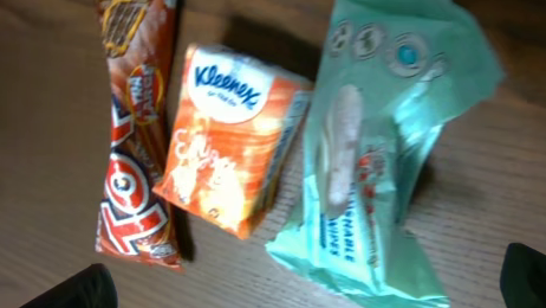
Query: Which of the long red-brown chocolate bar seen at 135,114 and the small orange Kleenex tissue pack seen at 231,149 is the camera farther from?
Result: The long red-brown chocolate bar
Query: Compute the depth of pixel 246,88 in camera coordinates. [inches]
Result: 6.0 in
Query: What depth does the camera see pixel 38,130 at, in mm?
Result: 244 mm
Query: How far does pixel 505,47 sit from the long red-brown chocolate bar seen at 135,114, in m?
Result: 0.161 m
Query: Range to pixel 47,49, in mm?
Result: 227 mm
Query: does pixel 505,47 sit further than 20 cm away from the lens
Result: No
